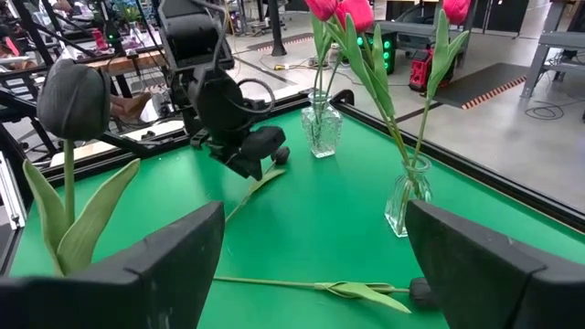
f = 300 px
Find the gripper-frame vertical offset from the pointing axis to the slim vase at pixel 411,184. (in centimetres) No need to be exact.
down 11 cm

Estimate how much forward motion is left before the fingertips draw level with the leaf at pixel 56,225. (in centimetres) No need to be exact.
6 cm

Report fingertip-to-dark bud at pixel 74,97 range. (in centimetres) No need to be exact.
15 cm

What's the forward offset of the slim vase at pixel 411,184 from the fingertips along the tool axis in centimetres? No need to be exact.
28 cm

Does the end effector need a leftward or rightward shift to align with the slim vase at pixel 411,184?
right

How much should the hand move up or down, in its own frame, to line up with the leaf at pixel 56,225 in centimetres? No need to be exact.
down 4 cm

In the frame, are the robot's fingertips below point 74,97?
yes

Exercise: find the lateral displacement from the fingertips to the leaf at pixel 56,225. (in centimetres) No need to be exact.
left 16 cm

